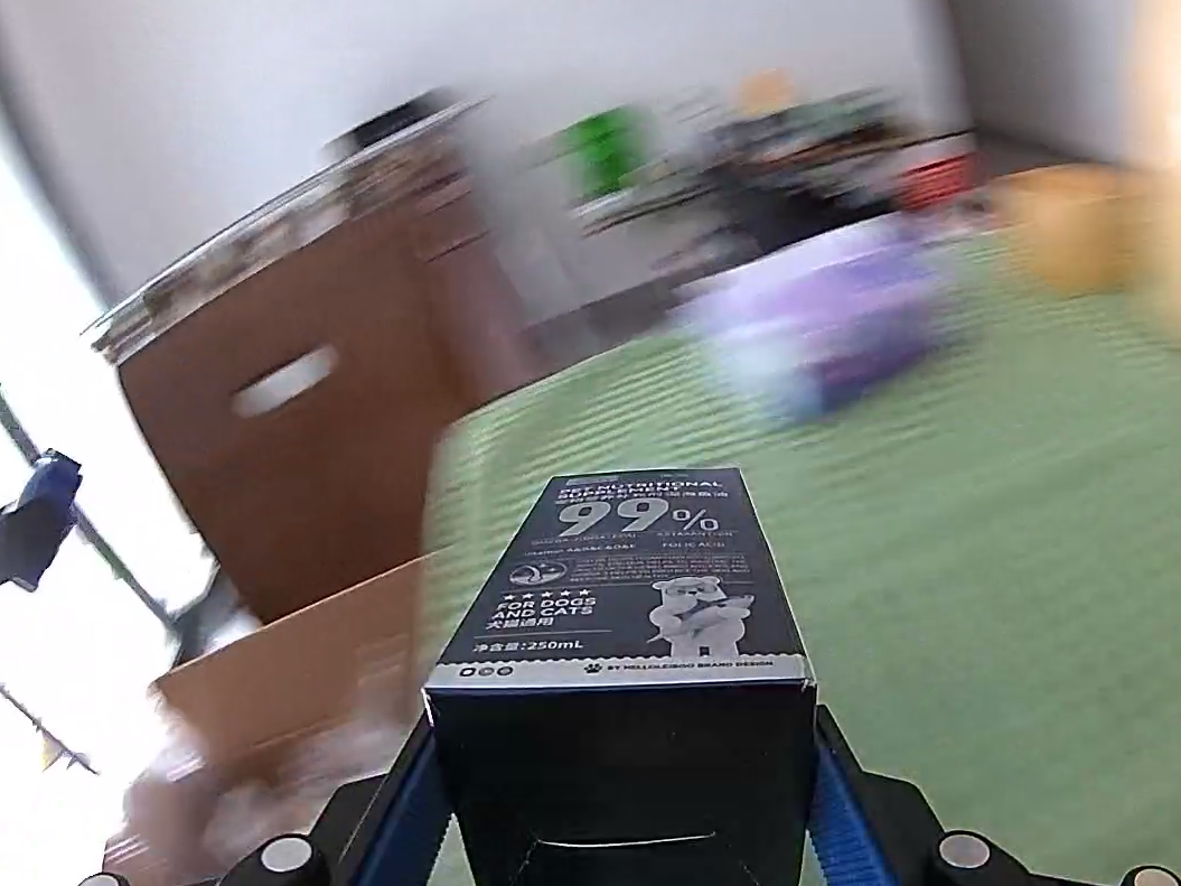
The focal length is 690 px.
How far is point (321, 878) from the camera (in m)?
0.069
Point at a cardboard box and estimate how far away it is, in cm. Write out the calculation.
Position in the image: (622, 686)
Endpoints: (431, 713), (814, 697)
Size in the image = sqrt((814 - 431)^2 + (713 - 697)^2) = 383 px
Actual size: about 5.8 cm
Distance = focal length * actual size / size in the image = 690 * 5.8 / 383 = 10.4 cm
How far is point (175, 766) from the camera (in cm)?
43.9
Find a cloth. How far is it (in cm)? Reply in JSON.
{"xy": [1139, 599], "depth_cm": 23.2}
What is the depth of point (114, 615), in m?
1.567
